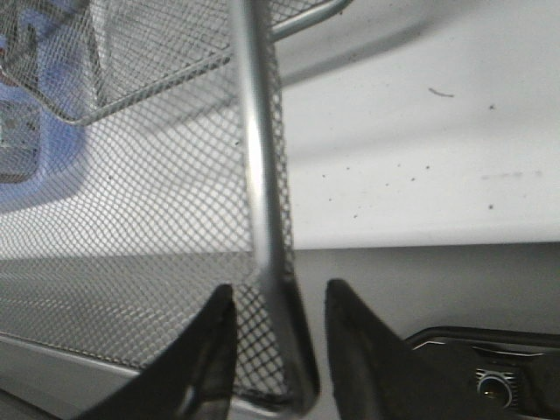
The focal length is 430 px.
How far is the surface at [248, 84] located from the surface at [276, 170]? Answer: 2 cm
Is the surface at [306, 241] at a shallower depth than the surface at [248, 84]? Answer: no
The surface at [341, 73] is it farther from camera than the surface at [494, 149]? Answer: yes
